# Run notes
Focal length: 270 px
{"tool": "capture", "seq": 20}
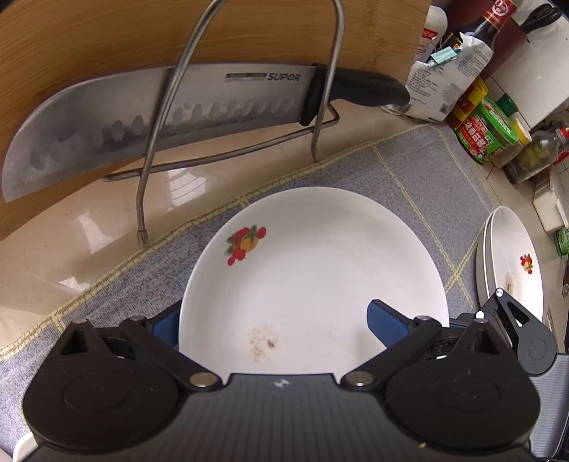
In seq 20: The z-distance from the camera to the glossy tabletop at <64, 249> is 13 centimeters.
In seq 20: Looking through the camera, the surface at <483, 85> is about 24 centimeters away.
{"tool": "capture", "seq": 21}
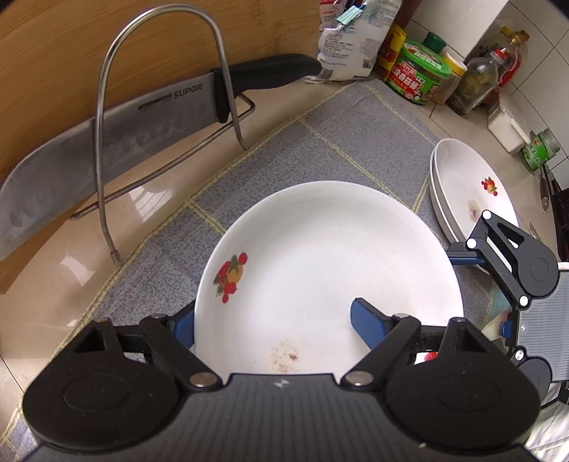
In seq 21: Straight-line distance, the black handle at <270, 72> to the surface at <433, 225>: 22 centimeters.
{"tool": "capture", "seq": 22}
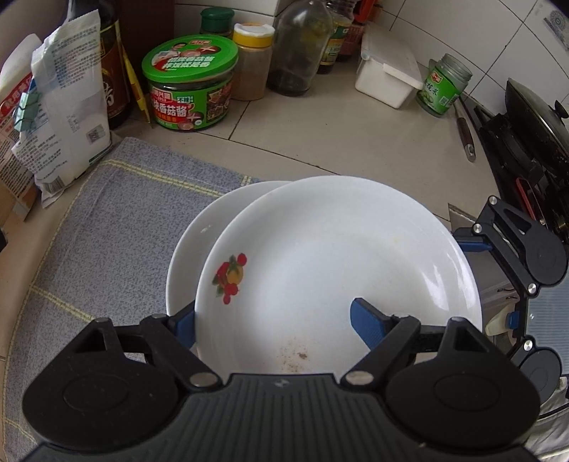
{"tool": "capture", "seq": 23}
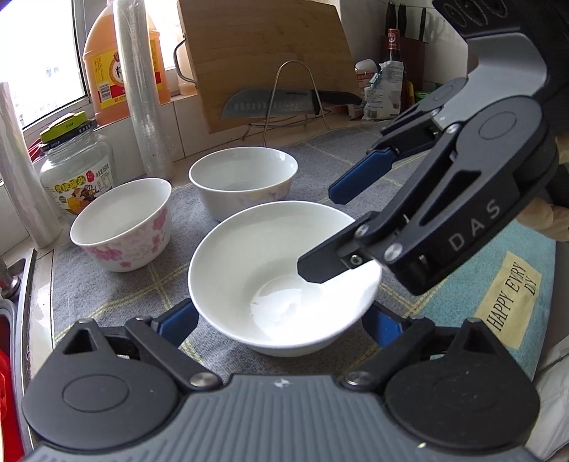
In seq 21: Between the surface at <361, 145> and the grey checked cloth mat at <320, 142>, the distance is 5 centimeters.
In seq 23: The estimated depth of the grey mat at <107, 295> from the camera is 20 centimeters.
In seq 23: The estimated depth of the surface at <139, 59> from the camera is 25 centimeters.
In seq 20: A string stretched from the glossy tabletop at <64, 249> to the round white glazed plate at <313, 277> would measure 17 centimeters.
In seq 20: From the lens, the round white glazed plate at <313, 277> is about 17 centimeters away.
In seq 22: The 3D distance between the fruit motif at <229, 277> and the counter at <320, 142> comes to 22 centimeters.
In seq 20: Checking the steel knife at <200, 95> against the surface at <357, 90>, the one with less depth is the steel knife at <200, 95>.
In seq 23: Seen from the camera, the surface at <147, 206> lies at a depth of 26 centimeters.
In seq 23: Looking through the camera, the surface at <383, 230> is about 9 centimeters away.
